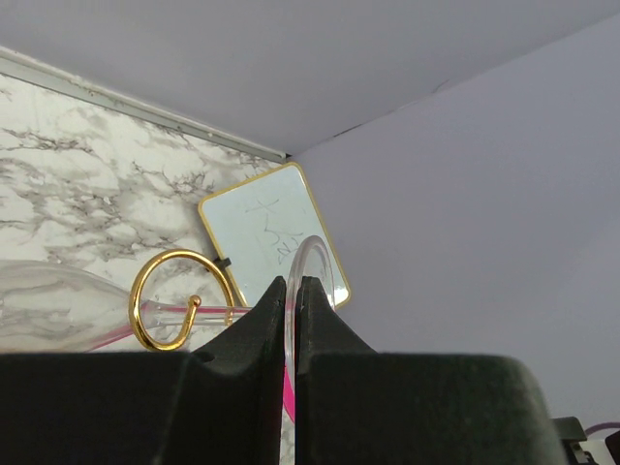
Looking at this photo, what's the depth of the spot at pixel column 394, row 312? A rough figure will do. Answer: 35in
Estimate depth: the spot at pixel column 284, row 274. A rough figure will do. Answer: 28in
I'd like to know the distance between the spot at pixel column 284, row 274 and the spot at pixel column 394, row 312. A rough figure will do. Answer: 13in
